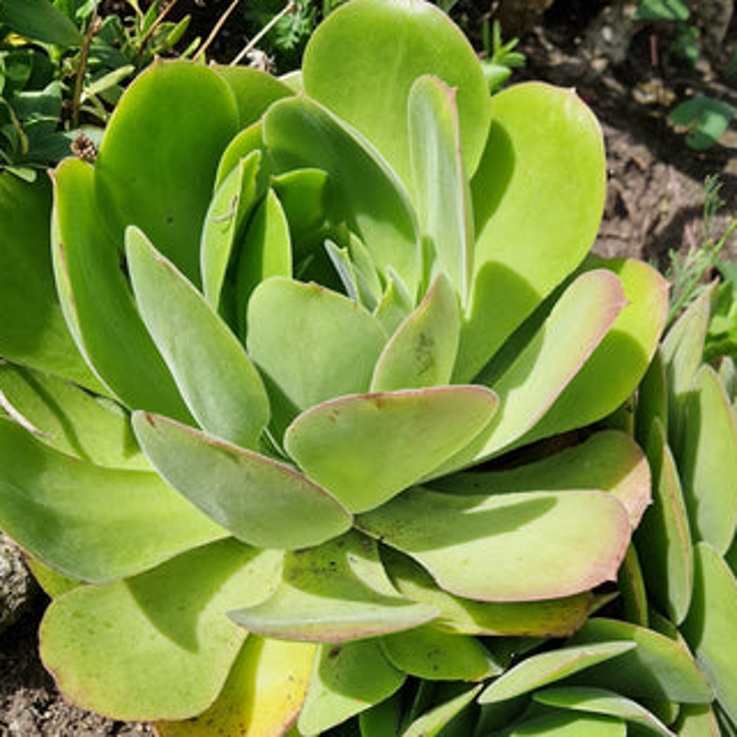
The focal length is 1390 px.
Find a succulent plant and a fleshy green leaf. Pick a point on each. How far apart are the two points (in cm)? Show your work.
Succulent plant: pixel (418, 503), depth ≈ 63.6 cm
Fleshy green leaf: pixel (526, 215), depth ≈ 64.4 cm
Offset in the image plane ≈ 14.3 cm
Depth offset = 64.4 - 63.6 = 0.8 cm
Distance = sqrt(offset in the image plane^2 + depth offset^2) = sqrt(14.3^2 + 0.8^2) = 14.3 cm
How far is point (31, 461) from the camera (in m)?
0.593
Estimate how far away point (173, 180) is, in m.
0.620
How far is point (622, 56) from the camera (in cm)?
105.4
